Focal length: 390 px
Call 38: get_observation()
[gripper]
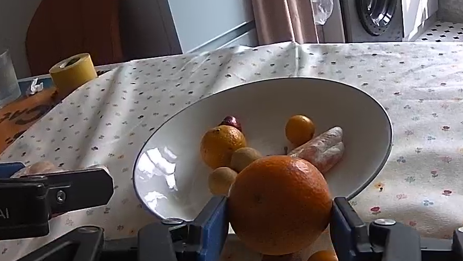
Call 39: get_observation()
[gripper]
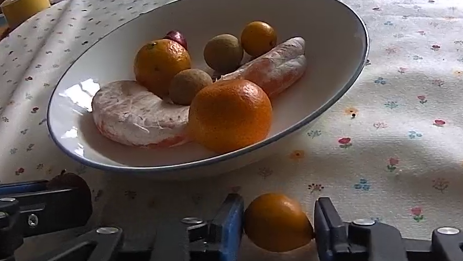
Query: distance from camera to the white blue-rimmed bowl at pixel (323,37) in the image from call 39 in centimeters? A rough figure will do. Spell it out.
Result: twenty-five centimetres
